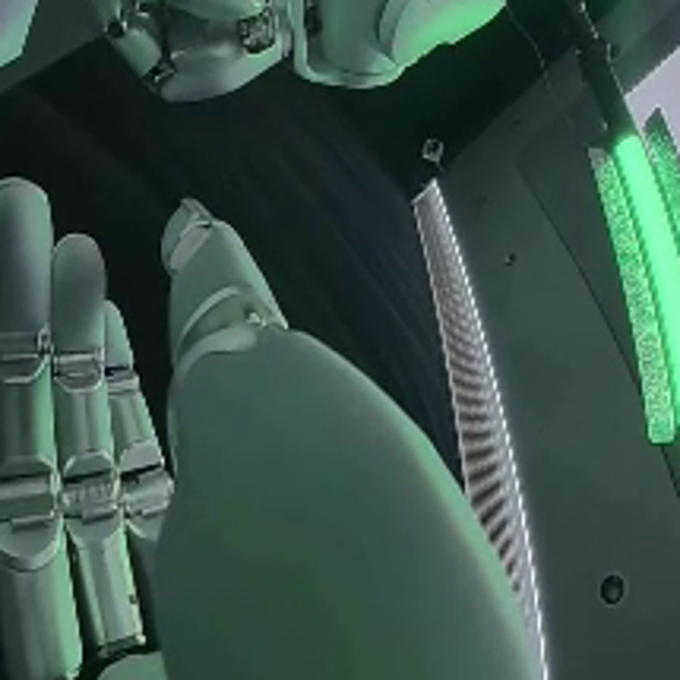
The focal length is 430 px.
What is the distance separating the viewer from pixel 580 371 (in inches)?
61.24

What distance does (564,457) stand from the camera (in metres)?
1.439

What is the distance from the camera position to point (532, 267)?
6.613ft

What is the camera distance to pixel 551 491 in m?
1.409

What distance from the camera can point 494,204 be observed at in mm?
2466

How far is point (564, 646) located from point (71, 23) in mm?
1614

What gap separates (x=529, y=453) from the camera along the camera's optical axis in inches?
61.18

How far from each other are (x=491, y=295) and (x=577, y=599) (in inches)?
49.52

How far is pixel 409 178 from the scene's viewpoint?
2960mm

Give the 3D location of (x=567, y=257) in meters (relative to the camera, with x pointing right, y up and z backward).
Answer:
(1.051, 0.309, -1.868)

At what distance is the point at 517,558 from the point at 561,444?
1.205ft

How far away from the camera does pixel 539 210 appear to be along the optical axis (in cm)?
215.7

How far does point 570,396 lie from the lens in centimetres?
154.0

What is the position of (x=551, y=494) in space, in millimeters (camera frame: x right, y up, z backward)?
(758, -404, -1399)

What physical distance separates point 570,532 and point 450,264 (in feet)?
4.775

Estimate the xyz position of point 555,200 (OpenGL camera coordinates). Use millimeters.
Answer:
(1122, 573, -2095)
